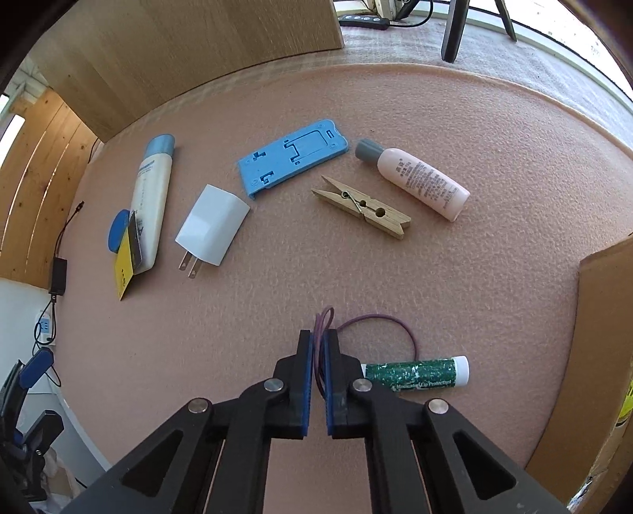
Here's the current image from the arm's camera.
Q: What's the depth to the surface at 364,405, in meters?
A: The camera is 0.072 m from the surface at 364,405.
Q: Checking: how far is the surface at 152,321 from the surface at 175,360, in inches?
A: They're about 1.7 in apart.
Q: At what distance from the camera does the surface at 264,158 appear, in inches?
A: Maybe 6.3 in.
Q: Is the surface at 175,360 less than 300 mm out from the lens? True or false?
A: true
